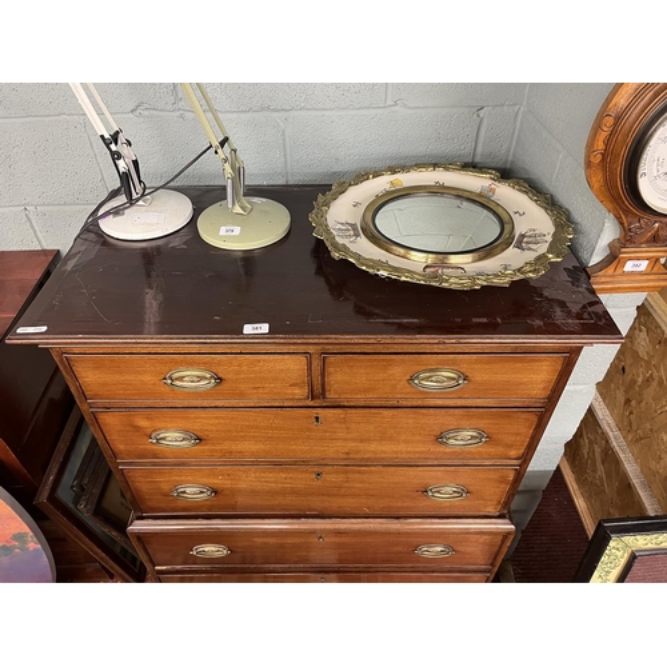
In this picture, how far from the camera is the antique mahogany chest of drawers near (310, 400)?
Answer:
1.68 m
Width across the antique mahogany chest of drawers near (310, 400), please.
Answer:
1.07 m
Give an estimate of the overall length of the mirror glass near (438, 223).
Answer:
0.27 m
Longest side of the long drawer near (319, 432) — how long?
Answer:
0.87 m
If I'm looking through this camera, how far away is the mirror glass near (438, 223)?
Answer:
1.77 m
